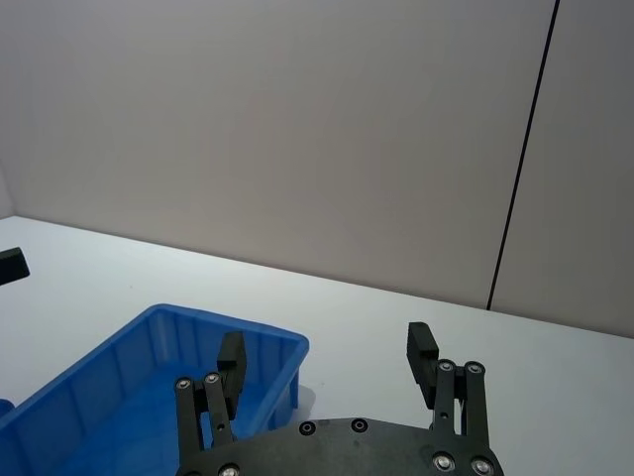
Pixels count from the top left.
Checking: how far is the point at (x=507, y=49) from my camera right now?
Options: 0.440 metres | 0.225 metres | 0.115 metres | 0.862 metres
0.440 metres
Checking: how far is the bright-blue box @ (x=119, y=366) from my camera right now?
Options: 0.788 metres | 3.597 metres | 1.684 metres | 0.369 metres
0.369 metres
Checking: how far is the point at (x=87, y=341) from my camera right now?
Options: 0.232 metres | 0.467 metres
0.467 metres
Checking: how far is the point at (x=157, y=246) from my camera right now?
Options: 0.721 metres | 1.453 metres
0.721 metres
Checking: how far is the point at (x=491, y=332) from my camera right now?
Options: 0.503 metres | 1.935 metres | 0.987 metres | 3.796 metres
0.503 metres
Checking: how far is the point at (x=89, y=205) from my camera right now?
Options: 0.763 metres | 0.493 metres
0.763 metres
